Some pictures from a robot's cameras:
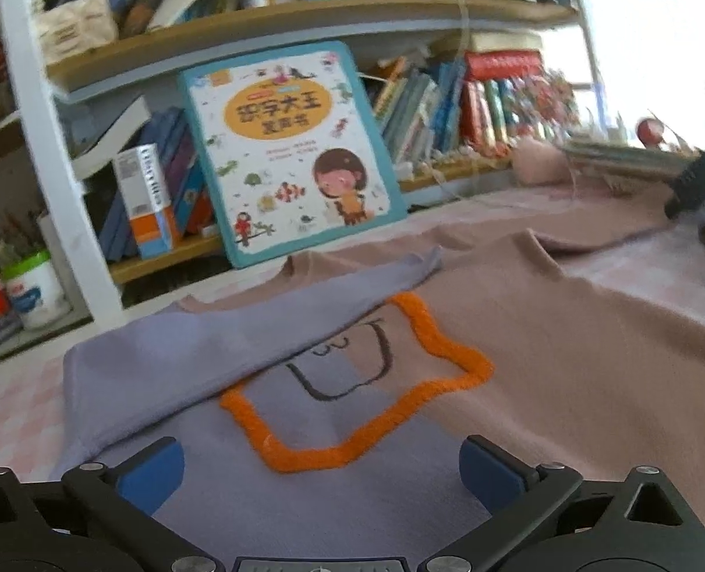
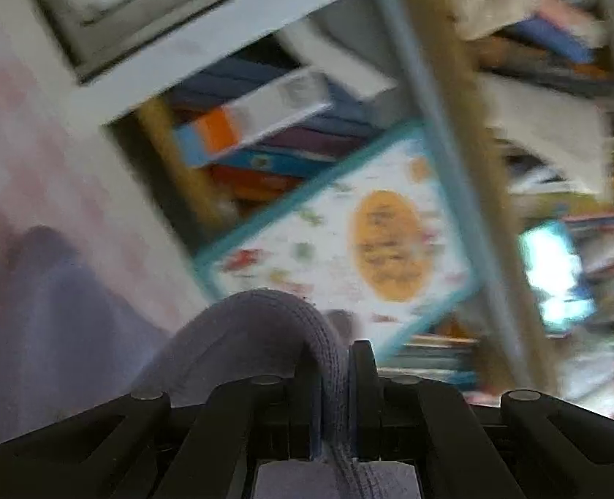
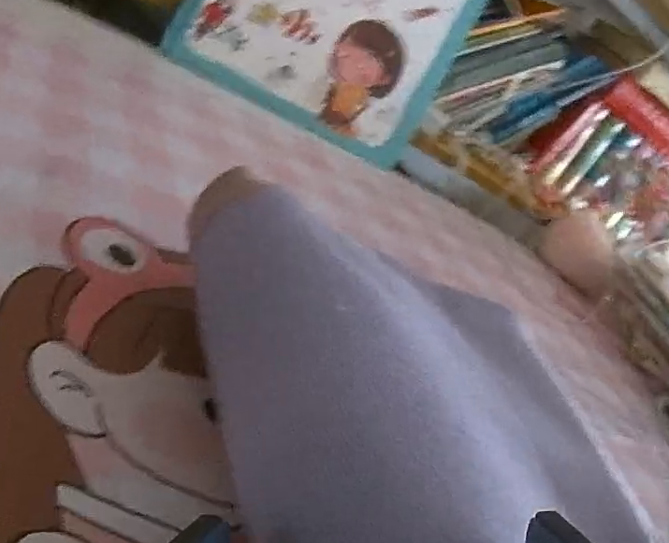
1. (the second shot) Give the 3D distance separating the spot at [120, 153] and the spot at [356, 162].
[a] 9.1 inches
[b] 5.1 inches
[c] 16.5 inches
[a] 9.1 inches
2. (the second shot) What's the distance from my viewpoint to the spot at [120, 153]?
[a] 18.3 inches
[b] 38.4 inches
[a] 18.3 inches
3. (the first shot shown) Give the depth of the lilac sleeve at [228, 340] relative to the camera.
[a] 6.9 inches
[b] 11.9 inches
[b] 11.9 inches
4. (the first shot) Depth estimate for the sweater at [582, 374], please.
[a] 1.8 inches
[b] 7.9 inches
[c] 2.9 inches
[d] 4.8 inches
[b] 7.9 inches
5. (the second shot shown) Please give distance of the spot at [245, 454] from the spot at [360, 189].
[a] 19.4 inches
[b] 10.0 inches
[a] 19.4 inches
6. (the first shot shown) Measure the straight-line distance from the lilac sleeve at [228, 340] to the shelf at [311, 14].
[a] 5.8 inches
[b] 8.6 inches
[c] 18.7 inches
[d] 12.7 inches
[c] 18.7 inches
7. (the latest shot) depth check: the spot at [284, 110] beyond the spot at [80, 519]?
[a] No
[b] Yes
[b] Yes
